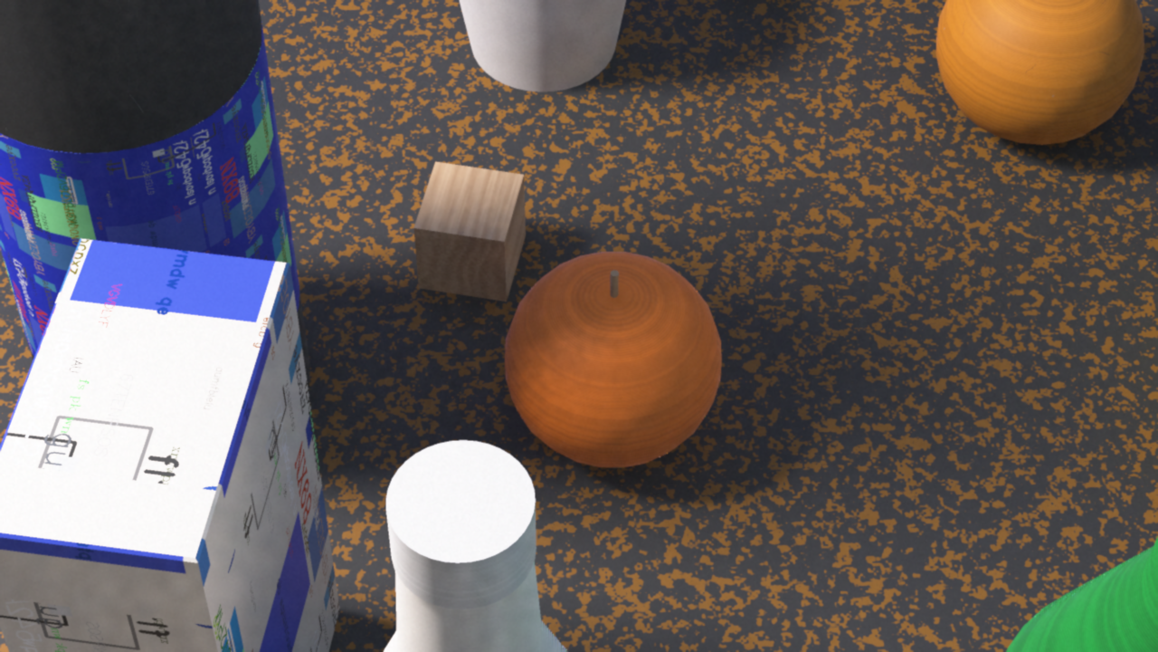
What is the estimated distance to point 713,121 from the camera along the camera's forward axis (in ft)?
2.834

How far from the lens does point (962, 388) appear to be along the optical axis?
0.785 m

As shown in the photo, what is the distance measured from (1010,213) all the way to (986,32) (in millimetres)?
66

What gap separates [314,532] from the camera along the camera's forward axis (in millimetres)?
676

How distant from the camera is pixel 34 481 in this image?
559 mm

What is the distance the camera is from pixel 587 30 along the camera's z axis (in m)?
0.850

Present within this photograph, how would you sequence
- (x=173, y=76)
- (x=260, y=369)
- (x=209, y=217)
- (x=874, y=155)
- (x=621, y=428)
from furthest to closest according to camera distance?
(x=874, y=155) → (x=621, y=428) → (x=209, y=217) → (x=173, y=76) → (x=260, y=369)

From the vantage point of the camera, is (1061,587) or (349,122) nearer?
(1061,587)

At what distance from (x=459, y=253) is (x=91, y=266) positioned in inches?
8.28

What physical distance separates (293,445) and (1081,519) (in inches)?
10.49

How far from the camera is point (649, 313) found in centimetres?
72.5

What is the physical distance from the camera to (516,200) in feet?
2.615

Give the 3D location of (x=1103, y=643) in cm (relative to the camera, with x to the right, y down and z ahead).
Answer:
(10.3, 6.2, 46.2)

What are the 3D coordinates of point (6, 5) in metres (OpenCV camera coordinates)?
(-0.146, -0.082, 0.601)

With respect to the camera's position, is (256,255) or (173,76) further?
(256,255)

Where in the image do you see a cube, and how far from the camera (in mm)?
(470,231), 788 mm

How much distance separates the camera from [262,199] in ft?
2.279

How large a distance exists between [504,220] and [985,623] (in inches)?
8.16
